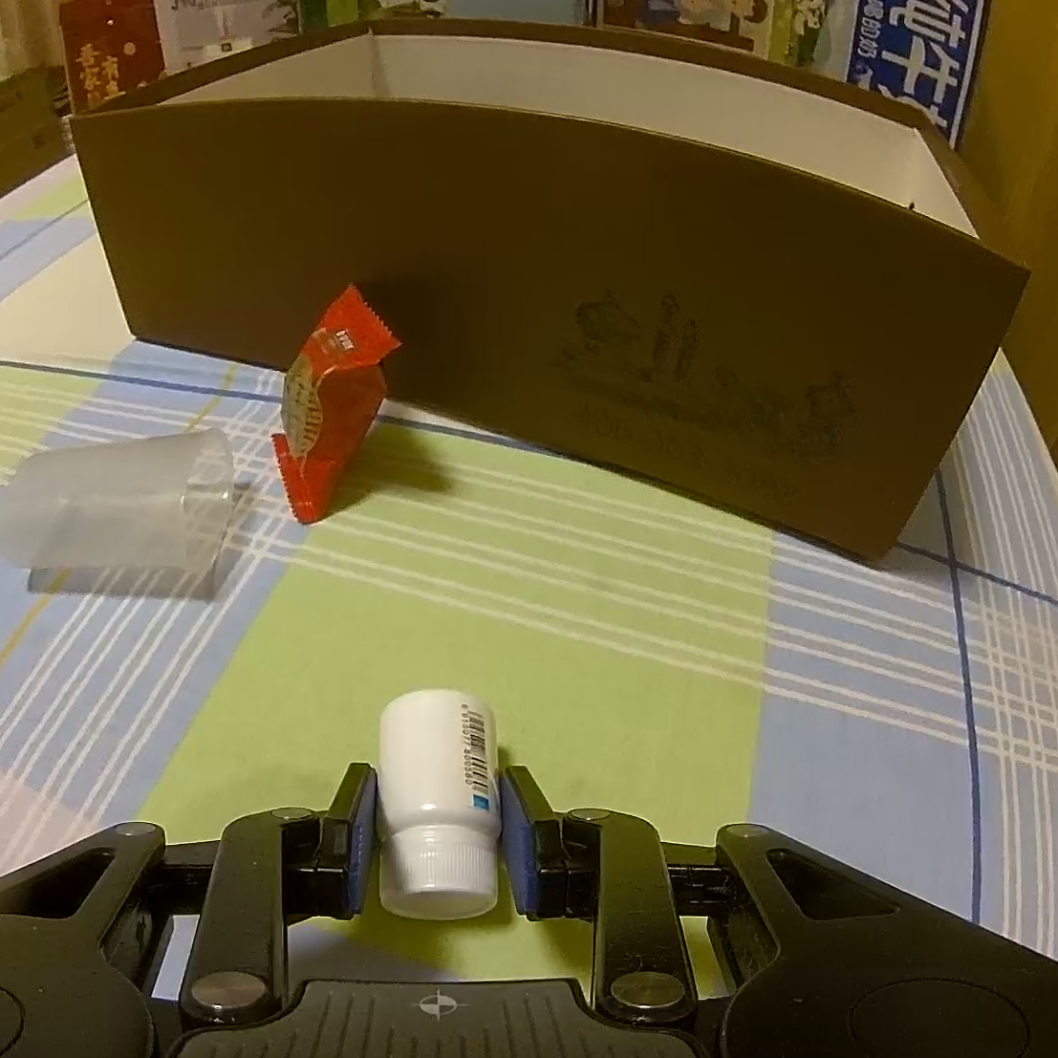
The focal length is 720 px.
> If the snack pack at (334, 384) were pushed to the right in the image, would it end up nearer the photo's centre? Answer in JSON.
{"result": "yes"}
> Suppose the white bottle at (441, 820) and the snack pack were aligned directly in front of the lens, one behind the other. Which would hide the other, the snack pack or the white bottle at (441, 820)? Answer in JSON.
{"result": "the white bottle"}
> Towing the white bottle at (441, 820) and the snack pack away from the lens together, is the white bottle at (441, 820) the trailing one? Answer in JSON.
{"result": "yes"}
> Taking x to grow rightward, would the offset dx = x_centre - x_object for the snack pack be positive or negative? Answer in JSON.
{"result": "positive"}
